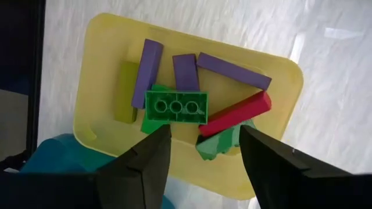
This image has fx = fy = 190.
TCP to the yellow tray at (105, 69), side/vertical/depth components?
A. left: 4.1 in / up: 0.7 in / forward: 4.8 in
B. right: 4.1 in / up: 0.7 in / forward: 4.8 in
A. left: 4.1 in / up: 0.7 in / forward: 4.8 in
